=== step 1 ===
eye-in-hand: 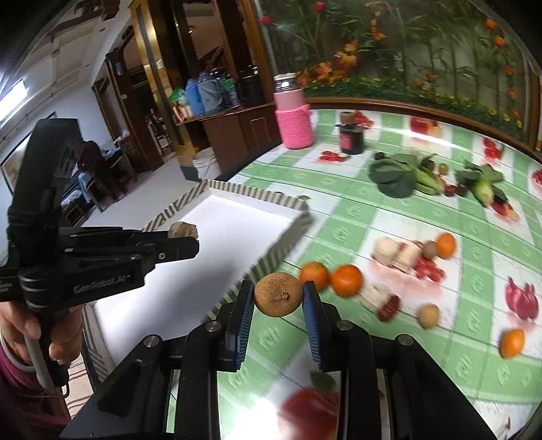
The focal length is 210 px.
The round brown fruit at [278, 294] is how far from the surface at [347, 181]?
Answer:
~11.1 inches
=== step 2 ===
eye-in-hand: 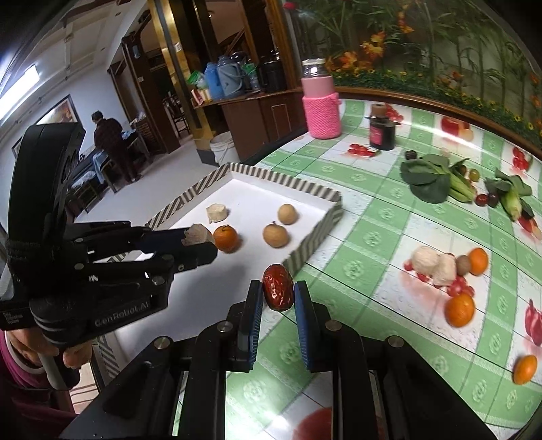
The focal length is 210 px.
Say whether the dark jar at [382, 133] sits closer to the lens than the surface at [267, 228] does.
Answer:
no
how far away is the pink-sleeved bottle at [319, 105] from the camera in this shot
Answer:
That's 14.4 inches.
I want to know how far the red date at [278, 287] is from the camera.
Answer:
The red date at [278, 287] sits about 4.6 inches away.
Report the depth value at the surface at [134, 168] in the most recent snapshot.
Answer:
About 108.8 inches.
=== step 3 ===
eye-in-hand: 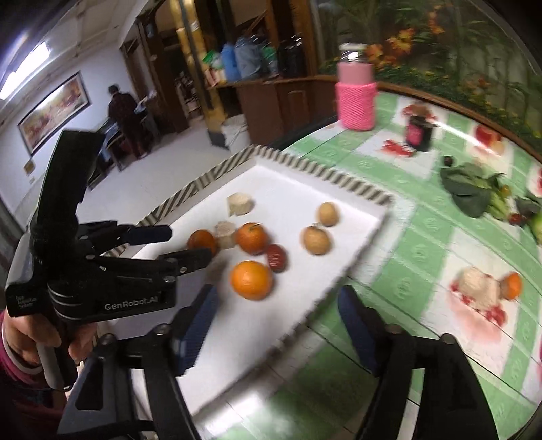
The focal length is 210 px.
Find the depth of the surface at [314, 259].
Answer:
Depth: 7.6 inches.
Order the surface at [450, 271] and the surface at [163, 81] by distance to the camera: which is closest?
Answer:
The surface at [450, 271], it seems.
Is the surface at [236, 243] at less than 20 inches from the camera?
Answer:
yes
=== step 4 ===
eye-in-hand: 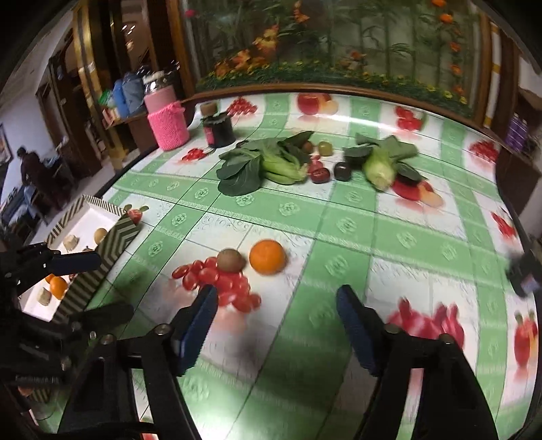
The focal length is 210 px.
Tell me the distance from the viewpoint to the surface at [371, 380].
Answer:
Somewhere near 4.4 inches.
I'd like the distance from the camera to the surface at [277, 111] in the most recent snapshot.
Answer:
The depth is 16.2 inches.
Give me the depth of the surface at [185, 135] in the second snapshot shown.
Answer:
Looks like 144.4 inches.
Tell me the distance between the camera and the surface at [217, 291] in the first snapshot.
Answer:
Depth: 8.9 inches.
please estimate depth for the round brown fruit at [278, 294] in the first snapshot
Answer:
Roughly 4.3 inches.
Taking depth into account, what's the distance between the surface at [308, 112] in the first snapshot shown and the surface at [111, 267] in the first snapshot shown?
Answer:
Straight line: 18.3 inches.
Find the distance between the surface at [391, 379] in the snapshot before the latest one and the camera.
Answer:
The camera is 1.8 inches from the surface at [391, 379] in the snapshot before the latest one.
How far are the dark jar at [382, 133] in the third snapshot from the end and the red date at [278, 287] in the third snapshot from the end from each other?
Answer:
I'd say 14.6 inches.
